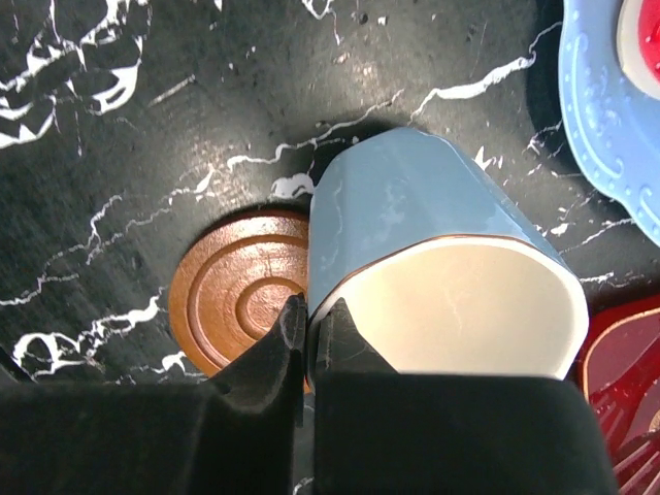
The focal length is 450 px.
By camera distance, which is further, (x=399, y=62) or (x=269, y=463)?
(x=399, y=62)

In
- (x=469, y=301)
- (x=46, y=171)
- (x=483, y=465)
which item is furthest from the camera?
(x=46, y=171)

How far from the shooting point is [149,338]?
252mm

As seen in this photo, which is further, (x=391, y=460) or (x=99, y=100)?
(x=99, y=100)

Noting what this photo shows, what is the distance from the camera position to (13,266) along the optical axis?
0.23 metres

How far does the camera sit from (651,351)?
274 millimetres

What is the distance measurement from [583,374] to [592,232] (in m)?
0.09

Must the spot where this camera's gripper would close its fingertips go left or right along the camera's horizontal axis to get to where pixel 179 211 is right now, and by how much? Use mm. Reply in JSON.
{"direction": "left", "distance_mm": 71}

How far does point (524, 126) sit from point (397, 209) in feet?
0.43

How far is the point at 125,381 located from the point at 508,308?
21.8cm

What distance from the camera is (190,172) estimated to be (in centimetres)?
21.7

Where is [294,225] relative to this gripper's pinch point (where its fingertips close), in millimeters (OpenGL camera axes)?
(-13, 30, -73)

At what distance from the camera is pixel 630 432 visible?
0.988ft

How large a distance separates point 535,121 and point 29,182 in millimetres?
246

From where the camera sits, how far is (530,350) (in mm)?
135

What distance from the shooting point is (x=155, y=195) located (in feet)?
0.72

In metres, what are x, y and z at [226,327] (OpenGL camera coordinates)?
(-0.055, -0.043, -0.241)

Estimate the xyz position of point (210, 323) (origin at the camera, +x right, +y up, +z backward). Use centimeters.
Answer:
(-6.3, -4.0, -23.8)

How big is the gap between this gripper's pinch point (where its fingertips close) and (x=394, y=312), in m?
0.03

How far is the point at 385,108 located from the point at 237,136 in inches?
2.79

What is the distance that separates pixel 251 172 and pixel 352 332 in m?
0.13

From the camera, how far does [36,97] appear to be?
20.1 cm

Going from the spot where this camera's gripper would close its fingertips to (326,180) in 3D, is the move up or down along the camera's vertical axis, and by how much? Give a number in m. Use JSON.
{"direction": "up", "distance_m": 0.046}

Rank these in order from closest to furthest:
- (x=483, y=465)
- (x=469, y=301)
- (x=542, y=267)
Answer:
(x=483, y=465) → (x=542, y=267) → (x=469, y=301)

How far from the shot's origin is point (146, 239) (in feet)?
0.75

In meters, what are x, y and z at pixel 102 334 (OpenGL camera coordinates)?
(-0.126, -0.048, -0.249)

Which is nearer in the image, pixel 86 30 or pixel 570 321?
pixel 570 321
